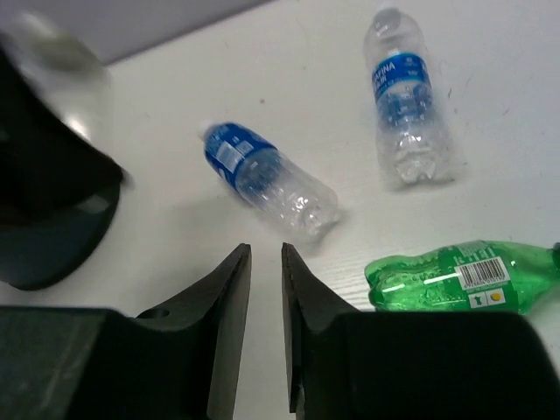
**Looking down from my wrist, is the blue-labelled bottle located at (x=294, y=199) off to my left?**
No.

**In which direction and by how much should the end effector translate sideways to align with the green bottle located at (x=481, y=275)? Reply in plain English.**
Should be 0.146 m right.

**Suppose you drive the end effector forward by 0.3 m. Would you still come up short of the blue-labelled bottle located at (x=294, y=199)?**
No.

